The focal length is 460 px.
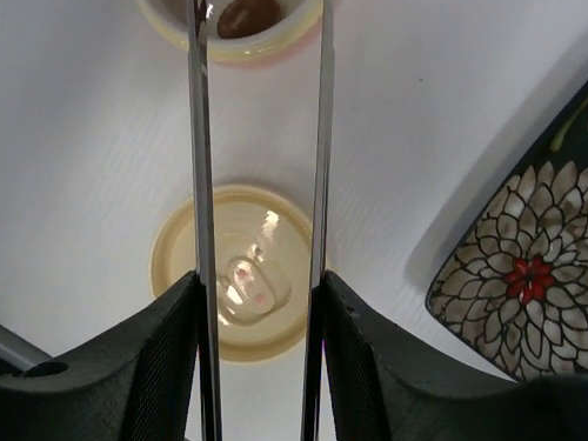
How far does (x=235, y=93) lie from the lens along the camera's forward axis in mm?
284

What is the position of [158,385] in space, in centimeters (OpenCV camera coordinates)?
(-2.5, 3.0, 8.2)

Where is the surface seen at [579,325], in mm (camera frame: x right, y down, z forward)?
(171, 63, 284)

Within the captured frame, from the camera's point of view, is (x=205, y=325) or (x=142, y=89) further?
(x=142, y=89)

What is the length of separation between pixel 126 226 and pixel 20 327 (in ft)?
0.380

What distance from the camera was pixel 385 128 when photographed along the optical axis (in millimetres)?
281

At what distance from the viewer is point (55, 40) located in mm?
287

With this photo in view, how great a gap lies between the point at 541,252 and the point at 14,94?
0.349m

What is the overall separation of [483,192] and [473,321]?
0.078 m

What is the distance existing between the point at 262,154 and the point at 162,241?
0.085 metres

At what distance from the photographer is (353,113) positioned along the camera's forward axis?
0.922ft

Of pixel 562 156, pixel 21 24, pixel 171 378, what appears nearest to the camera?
pixel 171 378

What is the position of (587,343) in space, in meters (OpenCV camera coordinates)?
(0.176, 0.074, 0.285)

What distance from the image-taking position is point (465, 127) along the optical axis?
0.278 metres

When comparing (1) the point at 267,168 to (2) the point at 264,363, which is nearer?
(1) the point at 267,168

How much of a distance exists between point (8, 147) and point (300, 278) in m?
0.217

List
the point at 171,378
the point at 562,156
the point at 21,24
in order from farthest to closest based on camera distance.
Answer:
the point at 21,24
the point at 562,156
the point at 171,378

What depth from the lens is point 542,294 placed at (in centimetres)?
28.2

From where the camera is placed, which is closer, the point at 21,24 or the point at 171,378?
the point at 171,378

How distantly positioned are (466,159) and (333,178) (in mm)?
80

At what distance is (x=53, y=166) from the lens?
0.302 meters

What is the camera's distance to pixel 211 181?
293mm

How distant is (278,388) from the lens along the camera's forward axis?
316 mm
